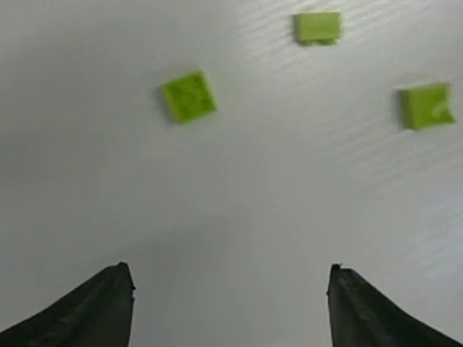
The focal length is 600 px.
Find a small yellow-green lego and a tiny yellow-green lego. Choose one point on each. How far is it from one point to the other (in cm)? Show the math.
Small yellow-green lego: at (318, 29), depth: about 21.8 cm
Tiny yellow-green lego: at (190, 99), depth: about 21.9 cm
Gap in the image plane: about 5.3 cm
Depth gap = 21.9 - 21.8 = 0.1 cm
Distance = sqrt(gap in the image plane^2 + depth gap^2) = sqrt(5.3^2 + 0.1^2) = 5.3 cm
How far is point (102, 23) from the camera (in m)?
0.218
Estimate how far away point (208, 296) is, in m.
0.248
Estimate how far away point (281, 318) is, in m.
0.253
